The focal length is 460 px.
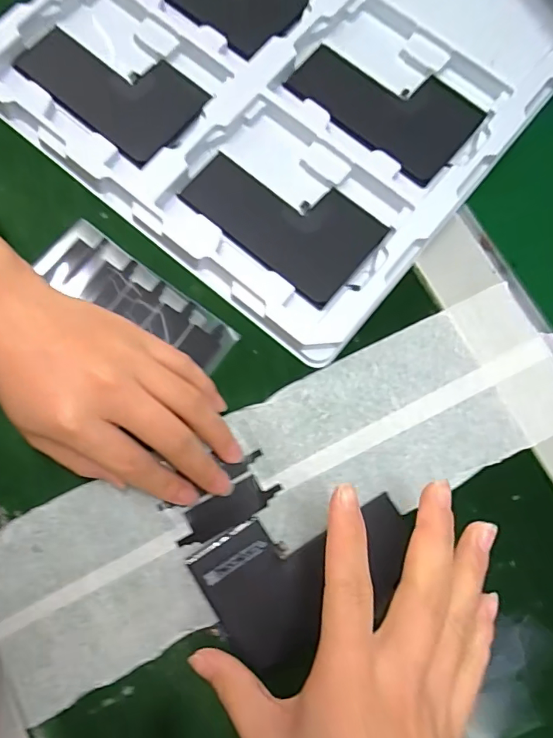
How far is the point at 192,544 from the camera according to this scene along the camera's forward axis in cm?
22.8

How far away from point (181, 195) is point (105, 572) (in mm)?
215

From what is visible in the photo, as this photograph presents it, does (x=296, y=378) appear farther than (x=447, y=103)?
No

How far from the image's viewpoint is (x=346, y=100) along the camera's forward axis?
31.9 centimetres

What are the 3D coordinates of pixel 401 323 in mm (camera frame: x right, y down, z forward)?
(66, -24, 287)

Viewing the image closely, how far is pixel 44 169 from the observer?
0.27 m

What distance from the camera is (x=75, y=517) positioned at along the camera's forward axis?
0.22 metres

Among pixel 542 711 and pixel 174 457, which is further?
pixel 542 711

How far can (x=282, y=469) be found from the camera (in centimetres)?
24.9

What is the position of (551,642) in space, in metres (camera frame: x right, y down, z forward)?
(0.135, 0.141, 0.256)

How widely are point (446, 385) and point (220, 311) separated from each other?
5.27 inches

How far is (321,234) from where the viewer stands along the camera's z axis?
11.29 inches

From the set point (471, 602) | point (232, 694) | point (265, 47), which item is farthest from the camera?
point (265, 47)

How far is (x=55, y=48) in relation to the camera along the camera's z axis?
287 millimetres

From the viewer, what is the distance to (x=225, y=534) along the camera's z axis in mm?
231

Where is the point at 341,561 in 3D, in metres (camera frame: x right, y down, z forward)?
(0.023, 0.077, 0.185)

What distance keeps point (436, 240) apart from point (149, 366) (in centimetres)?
19.1

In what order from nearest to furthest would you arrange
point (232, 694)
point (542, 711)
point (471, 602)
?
point (232, 694) → point (471, 602) → point (542, 711)

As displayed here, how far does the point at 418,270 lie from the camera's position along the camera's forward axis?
0.30 metres

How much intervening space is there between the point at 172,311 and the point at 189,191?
74 millimetres

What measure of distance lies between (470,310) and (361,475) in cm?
11.7

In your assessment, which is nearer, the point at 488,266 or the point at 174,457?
the point at 174,457

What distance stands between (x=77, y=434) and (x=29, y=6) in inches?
10.53
